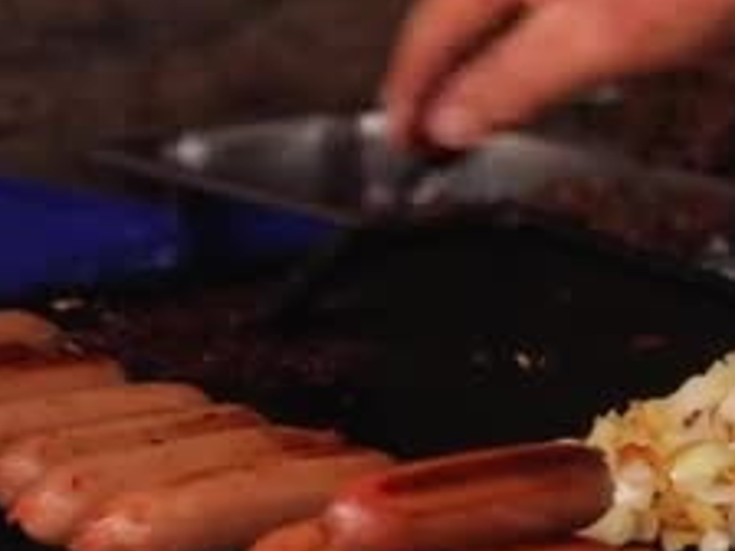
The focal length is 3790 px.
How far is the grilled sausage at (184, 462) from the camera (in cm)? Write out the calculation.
Edges: (28, 537), (324, 430)
Real size ≈ 22.7 cm
Size in the image = √((324 - 28)² + (537 - 430)²) = 315 px
Depth = focal length × real size / size in the image = 3790 × 22.7 / 315 = 273.1 cm
